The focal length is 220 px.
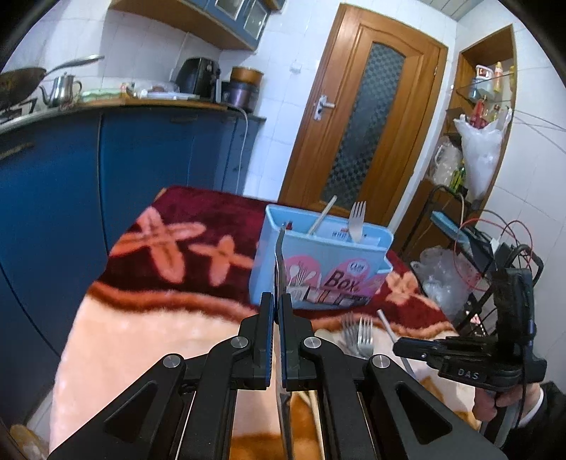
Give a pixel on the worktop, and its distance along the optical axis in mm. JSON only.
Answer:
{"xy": [149, 340], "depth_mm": 172}

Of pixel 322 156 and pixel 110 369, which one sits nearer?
pixel 110 369

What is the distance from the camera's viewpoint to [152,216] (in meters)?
0.340

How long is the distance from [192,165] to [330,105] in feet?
3.097

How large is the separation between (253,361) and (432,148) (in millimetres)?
1630

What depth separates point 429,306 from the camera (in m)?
0.342

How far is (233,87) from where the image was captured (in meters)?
1.121

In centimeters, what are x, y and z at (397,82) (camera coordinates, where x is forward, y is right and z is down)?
(101.7, 80.6, -108.2)

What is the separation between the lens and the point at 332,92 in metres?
1.147

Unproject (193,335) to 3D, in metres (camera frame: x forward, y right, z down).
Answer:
(0.195, -0.085, 0.094)

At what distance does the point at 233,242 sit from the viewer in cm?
35.1

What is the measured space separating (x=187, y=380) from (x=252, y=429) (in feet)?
0.445

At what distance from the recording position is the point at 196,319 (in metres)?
0.212

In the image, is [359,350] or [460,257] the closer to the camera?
[359,350]

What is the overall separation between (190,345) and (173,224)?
0.226 meters

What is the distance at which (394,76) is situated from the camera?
1.003 metres

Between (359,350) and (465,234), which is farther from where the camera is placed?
(465,234)

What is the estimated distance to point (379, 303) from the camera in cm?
31.9
